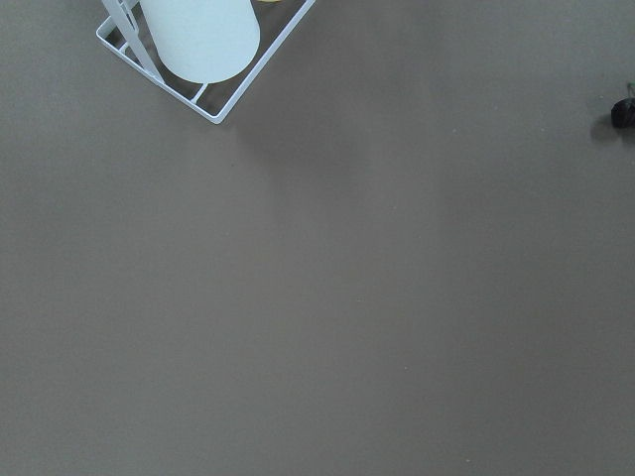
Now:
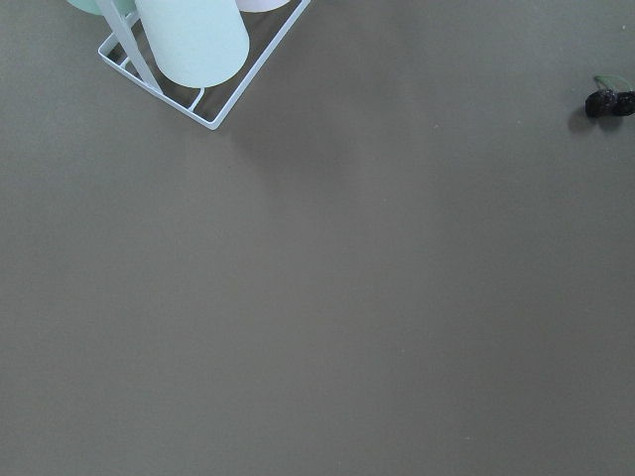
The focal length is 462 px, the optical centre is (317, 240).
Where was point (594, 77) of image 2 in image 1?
[627, 85]
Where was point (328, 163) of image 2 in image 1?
[338, 165]
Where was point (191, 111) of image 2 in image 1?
[194, 103]
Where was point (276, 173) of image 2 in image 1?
[282, 173]
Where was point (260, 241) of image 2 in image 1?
[262, 246]
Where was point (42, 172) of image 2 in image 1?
[33, 161]
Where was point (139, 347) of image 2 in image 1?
[131, 352]
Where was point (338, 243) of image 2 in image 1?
[344, 251]
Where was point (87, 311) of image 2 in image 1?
[78, 312]
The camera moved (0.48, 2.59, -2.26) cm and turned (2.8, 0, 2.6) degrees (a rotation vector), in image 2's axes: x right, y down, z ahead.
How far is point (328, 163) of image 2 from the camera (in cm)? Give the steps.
Match in image 1: (338, 165)
Lens distortion: small
Without the rotation = (338, 165) rotated by (-2.8, 0, -2.6) degrees = (335, 187)
Disparity in y = 187 - 163 = 24 px
Pixels from centre = 187 - 240 = -53 px
Depth = (focal length * move down - pixels from centre * move ahead) / disparity = (462 * 2.59 - (-53) * (-2.26)) / 24 = (1196.58 - 119.78) / 24 = 1076.8 / 24 = 44.9 cm
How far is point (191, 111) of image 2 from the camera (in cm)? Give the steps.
Match in image 1: (194, 103)
Lens distortion: small
Without the rotation = (194, 103) rotated by (-2.8, 0, -2.6) degrees = (190, 133)
Disparity in y = 133 - 111 = 22 px
Pixels from centre = 133 - 240 = -107 px
Depth = (focal length * move down - pixels from centre * move ahead) / disparity = (462 * 2.59 - (-107) * (-2.26)) / 22 = (1196.58 - 241.82) / 22 = 954.76 / 22 = 43.4 cm
